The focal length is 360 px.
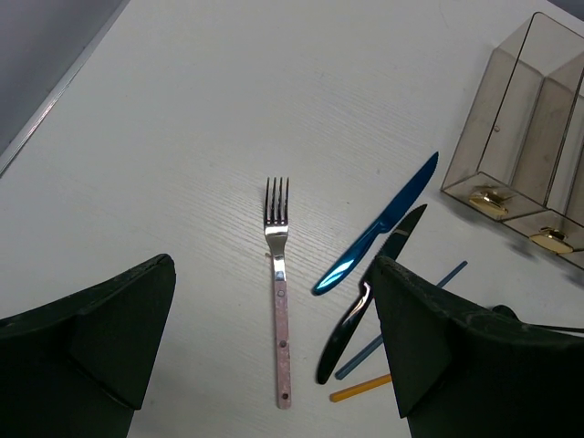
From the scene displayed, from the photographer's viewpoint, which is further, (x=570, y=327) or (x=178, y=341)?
(x=570, y=327)

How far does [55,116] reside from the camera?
344 millimetres

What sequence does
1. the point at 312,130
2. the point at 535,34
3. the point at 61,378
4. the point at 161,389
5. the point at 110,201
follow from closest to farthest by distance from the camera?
the point at 61,378 → the point at 161,389 → the point at 110,201 → the point at 312,130 → the point at 535,34

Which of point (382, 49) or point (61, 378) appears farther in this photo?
point (382, 49)

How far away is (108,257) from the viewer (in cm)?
32.8

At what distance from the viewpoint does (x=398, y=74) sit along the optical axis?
0.422m

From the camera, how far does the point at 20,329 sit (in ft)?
0.234

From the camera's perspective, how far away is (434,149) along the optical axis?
41.2 cm

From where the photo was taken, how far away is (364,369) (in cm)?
34.9

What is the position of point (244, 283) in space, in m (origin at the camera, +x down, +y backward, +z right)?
(0.058, -0.345, -0.039)

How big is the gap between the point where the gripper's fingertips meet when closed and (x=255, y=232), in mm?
208

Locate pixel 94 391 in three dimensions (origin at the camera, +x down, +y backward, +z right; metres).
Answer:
(0.043, -0.090, -0.048)

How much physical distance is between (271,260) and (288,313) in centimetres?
5.4

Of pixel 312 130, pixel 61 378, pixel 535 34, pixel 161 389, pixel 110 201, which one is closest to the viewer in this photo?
pixel 61 378

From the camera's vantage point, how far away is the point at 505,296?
1.285 ft

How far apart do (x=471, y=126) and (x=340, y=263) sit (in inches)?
8.73

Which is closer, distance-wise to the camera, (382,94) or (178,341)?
(178,341)

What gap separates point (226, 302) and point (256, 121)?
0.618 ft

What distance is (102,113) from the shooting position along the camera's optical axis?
0.353 m

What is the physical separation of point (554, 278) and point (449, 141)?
198mm

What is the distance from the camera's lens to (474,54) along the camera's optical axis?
447 mm

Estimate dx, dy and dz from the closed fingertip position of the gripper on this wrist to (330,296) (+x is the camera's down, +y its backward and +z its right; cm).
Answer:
(5.7, -20.8, 5.1)

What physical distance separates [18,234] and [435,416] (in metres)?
0.364

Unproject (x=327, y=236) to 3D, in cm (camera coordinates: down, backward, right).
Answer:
(1.5, -36.8, 4.3)

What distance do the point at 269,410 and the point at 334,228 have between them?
184 millimetres

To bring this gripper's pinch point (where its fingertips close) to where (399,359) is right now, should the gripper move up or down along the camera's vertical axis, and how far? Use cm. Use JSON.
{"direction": "down", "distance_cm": 2.7}

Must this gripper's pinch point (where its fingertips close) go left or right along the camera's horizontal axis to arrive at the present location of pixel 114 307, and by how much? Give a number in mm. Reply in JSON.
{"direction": "left", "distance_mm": 42}
